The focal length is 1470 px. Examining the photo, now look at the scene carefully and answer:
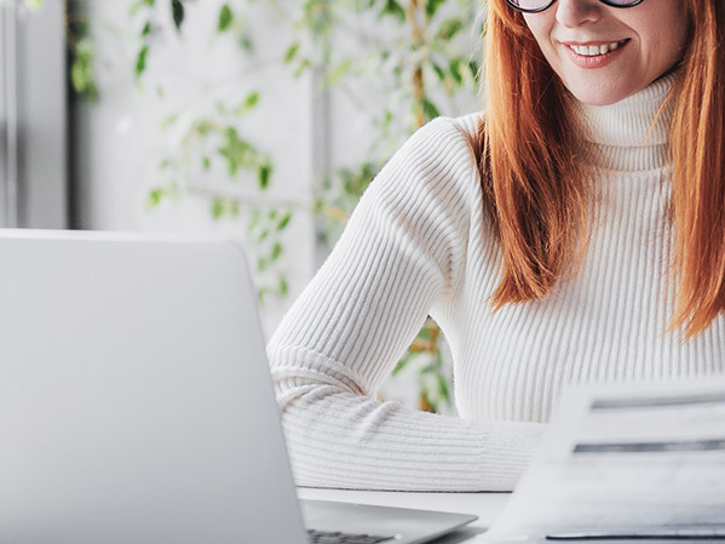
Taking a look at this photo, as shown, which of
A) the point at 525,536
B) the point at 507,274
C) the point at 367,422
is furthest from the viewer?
the point at 507,274

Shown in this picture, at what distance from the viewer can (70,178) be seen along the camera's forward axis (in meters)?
3.23

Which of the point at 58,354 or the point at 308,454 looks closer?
the point at 58,354

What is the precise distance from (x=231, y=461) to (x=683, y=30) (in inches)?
32.0

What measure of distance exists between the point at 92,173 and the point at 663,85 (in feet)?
6.40

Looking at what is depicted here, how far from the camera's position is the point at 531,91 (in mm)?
1559

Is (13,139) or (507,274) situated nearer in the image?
(507,274)

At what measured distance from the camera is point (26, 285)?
0.90 metres

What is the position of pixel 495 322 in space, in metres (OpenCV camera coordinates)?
(0.14, 0.05, 1.49)

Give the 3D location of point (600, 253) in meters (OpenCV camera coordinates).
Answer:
(0.24, -0.02, 1.48)

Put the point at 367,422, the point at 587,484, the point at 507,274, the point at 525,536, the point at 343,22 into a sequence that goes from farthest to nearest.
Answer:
the point at 343,22
the point at 507,274
the point at 367,422
the point at 525,536
the point at 587,484

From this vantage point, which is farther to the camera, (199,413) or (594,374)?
(594,374)

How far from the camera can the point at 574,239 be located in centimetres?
149

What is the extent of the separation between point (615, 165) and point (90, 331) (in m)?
0.80

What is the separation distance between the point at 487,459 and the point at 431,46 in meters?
1.72

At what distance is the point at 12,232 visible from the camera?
2.86 feet

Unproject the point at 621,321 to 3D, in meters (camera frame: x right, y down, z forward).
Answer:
(0.26, 0.05, 1.45)

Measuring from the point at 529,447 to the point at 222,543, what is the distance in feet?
1.14

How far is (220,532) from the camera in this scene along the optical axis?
92 centimetres

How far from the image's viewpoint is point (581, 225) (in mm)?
1496

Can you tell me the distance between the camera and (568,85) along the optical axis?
1513 millimetres

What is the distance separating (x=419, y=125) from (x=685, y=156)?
4.73 feet

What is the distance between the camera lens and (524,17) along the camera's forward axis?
1512 millimetres
